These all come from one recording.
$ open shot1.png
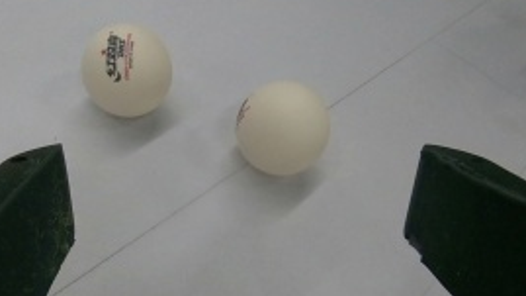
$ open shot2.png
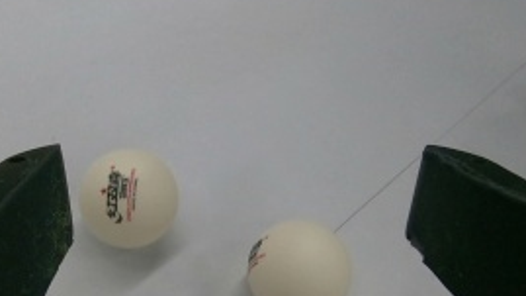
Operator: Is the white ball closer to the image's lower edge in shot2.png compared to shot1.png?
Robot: yes
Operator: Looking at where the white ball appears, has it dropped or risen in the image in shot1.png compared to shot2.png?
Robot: risen
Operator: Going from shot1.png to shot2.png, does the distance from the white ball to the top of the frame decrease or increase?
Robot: increase
